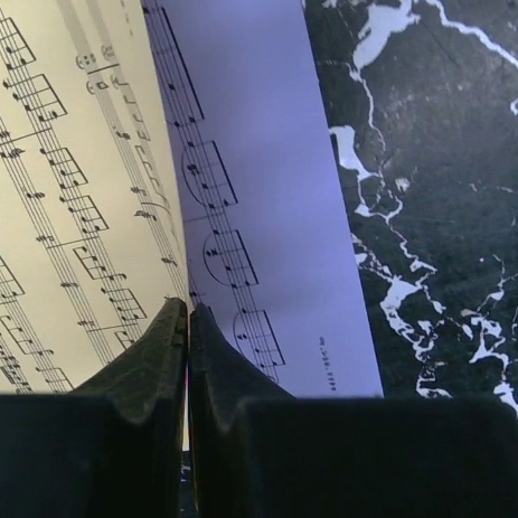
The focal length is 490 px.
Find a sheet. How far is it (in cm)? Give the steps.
Pixel: (273, 265)
Edges: (183, 203), (335, 172)
Apparent size = sqrt((335 - 183)**2 + (203 - 172)**2) = 155 px
Physical size ~ 5.0 cm
Depth = focal length * physical size / apparent size = 490 * 5.0 / 155 = 15.8 cm
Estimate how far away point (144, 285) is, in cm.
18.1
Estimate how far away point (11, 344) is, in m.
0.207
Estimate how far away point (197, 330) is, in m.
0.115
